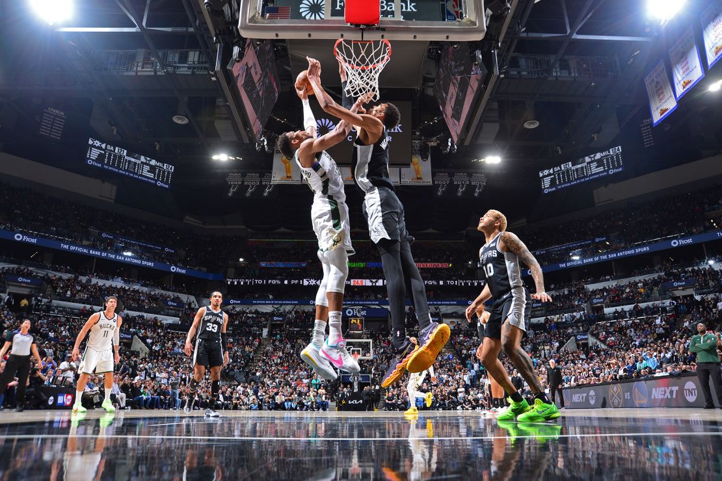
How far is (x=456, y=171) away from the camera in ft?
78.0

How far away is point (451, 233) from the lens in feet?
119

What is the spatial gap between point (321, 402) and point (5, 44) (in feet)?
52.2

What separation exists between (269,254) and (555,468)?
34.8m

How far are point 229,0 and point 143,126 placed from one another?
11.5 meters

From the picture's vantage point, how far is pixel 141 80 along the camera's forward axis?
14.6m

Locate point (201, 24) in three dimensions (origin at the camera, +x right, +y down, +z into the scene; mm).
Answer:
(-4306, -5856, 12109)

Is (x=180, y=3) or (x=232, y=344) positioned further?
(x=232, y=344)

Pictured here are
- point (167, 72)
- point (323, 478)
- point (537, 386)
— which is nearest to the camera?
point (323, 478)

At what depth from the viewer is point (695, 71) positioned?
10.9 m

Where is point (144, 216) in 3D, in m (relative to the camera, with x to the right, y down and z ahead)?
(-16.03, -1.81, 33.16)

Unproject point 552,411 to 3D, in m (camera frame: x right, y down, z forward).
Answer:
(1.88, 1.68, 4.40)

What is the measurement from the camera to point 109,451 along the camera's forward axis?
2223mm

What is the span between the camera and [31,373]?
11.0m

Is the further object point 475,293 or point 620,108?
point 475,293

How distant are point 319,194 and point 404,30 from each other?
227cm

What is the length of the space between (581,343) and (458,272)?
10.5 m

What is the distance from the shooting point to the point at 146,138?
20125mm

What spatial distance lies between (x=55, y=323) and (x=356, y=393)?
16.3 meters

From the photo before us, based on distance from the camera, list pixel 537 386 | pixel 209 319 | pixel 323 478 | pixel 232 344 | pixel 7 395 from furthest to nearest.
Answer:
pixel 232 344 > pixel 7 395 > pixel 209 319 > pixel 537 386 > pixel 323 478

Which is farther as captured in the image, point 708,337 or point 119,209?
point 119,209

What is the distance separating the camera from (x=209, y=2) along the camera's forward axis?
989cm

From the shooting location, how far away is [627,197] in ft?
98.1
